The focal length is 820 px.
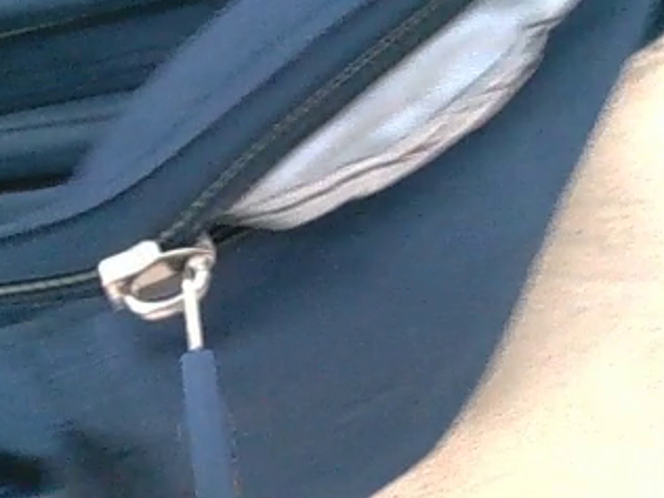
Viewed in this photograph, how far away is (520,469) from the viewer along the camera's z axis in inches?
6.82

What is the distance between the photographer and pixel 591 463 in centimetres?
17.1

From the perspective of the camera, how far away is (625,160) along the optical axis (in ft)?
0.63

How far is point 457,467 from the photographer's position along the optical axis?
17.6 cm

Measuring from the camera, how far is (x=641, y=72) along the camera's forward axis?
0.20 metres

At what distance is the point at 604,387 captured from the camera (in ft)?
0.58

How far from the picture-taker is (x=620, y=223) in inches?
7.37

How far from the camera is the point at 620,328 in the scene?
0.588 ft
